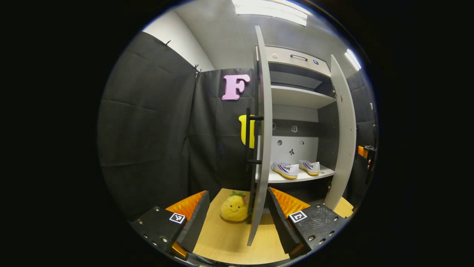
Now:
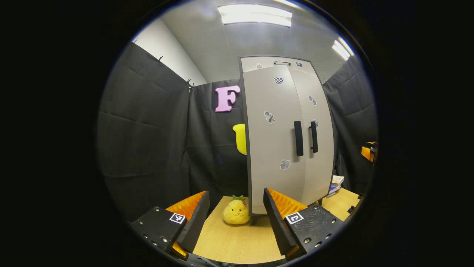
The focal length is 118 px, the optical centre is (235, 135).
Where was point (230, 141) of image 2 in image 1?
[234, 132]
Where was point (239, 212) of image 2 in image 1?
[237, 209]
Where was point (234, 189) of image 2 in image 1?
[234, 182]
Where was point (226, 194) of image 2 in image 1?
[225, 186]
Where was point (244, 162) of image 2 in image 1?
[249, 155]
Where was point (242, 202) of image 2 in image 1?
[242, 199]
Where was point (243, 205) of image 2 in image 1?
[243, 203]
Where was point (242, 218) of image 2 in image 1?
[240, 216]
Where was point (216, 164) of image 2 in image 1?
[217, 154]
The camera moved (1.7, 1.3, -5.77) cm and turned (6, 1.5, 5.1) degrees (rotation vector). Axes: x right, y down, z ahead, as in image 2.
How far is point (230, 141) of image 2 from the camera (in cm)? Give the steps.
In image 1: (234, 132)
Lens distortion: small
With the camera's turn undone = (234, 132) rotated by (-6, -1.5, -5.1) degrees = (231, 145)
Disparity in y = 145 - 141 = 4 px, too small to triangulate
Depth by eye ~ 117.9 cm
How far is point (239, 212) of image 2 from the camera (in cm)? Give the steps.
In image 1: (237, 209)
Lens distortion: too large to triangulate
Depth by eye ~ 57.7 cm
